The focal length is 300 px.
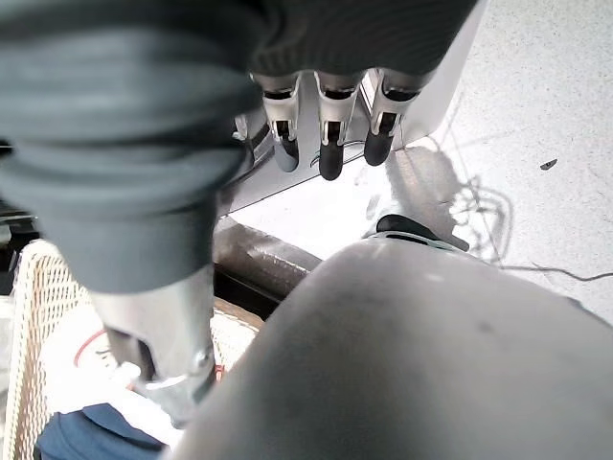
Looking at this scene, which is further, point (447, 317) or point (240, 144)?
point (447, 317)

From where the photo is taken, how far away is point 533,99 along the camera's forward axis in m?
0.54

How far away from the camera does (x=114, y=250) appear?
65mm

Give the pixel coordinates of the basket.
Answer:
(38, 316)

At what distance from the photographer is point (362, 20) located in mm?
65

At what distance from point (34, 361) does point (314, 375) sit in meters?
0.46

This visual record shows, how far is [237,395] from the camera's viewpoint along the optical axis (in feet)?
0.39

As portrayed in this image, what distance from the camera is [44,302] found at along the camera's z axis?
15.72 inches

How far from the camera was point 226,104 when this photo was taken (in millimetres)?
57

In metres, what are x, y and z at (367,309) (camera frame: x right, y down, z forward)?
(0.039, 0.034, 0.158)

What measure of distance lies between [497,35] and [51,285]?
2.709 feet

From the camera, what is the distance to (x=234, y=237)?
777mm

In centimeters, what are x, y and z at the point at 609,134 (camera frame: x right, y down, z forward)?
(54.4, -18.8, 50.8)

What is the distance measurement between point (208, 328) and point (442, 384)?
10.1 cm

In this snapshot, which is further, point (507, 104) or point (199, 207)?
point (507, 104)

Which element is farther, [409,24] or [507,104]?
[507,104]

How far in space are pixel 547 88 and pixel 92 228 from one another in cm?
73.3

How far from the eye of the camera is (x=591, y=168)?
20.73 inches
